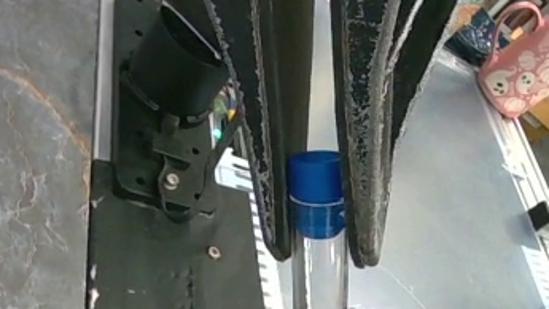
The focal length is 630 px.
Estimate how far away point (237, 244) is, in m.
0.421
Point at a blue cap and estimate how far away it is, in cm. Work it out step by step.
Pixel: (314, 171)
Edges: (312, 152), (319, 238)
Apparent size = √((319 − 312)² + (238 − 152)²) = 86 px
True size ≈ 1.8 cm
Distance = focal length × true size ÷ apparent size = 630 × 1.8 ÷ 86 = 13.2 cm
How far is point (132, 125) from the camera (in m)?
0.409
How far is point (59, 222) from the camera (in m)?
0.350
